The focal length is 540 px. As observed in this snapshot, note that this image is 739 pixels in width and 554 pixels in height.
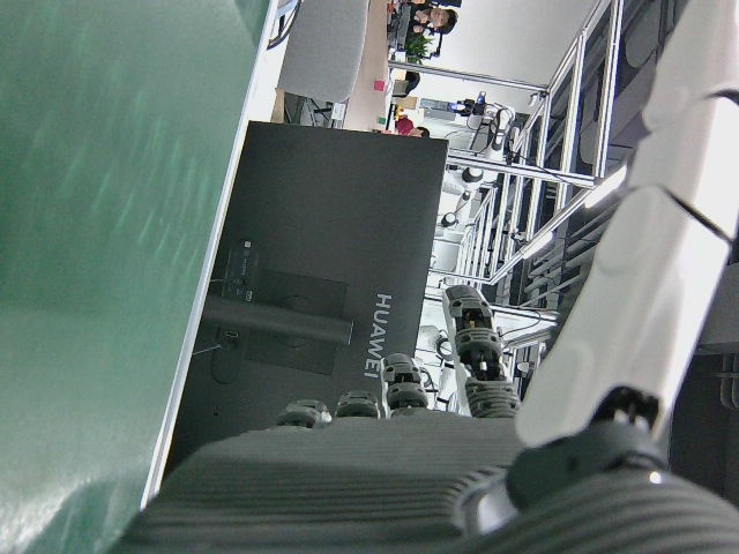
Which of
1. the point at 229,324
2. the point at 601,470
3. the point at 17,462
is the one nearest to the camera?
the point at 601,470

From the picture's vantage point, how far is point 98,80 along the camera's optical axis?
0.151 m

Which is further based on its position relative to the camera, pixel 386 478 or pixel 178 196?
pixel 178 196

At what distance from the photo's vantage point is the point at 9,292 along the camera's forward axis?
0.132m

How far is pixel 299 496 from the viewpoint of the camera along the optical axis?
81 millimetres

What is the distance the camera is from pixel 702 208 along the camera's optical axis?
0.074 m

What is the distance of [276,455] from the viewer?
0.295 feet

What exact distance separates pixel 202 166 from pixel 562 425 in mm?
214

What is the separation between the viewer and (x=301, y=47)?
1.650m

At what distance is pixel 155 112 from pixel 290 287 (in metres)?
0.521

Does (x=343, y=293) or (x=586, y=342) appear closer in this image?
(x=586, y=342)

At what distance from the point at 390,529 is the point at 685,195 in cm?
6.2

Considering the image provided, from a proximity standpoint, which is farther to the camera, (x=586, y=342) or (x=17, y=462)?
(x=17, y=462)

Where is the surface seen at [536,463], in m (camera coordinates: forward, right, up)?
(0.074, 0.023, -0.025)

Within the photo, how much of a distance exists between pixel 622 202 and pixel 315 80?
1.734 metres

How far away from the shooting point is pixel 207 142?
246mm

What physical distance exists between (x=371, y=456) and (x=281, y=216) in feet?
2.150

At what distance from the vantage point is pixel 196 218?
0.252 m

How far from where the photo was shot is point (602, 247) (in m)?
0.080

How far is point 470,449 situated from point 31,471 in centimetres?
13.5

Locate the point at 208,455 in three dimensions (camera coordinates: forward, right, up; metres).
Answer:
(0.092, -0.028, -0.030)

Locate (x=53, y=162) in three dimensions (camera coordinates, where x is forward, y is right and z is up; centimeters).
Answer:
(13.8, -8.2, 3.1)

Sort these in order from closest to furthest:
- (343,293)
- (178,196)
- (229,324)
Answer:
(178,196) < (229,324) < (343,293)
